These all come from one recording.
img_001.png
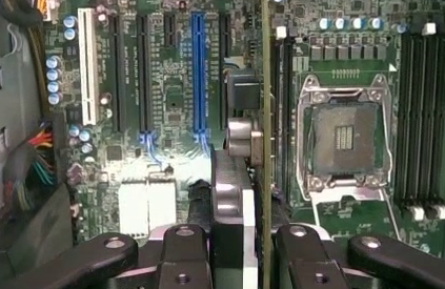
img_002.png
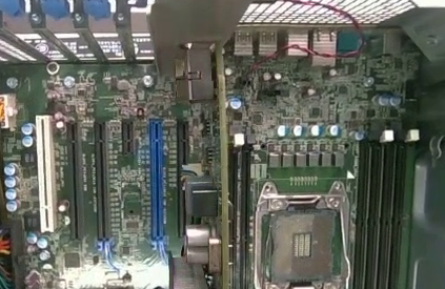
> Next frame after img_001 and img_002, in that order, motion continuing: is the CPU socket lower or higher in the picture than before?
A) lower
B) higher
A)
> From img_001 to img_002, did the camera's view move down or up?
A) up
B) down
A)
